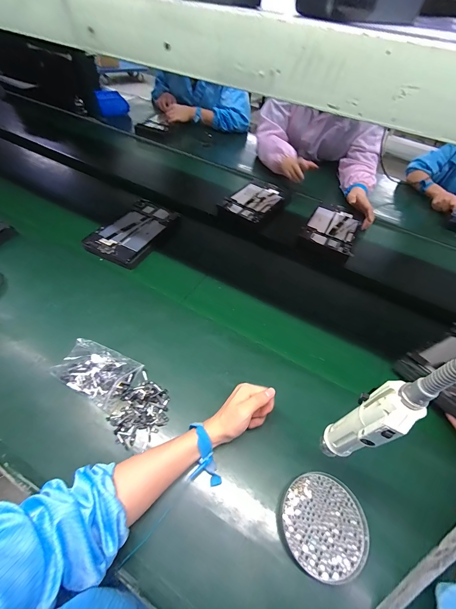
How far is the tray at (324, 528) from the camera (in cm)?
37.0
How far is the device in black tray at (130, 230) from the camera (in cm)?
73.7
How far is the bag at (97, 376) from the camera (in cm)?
47.5
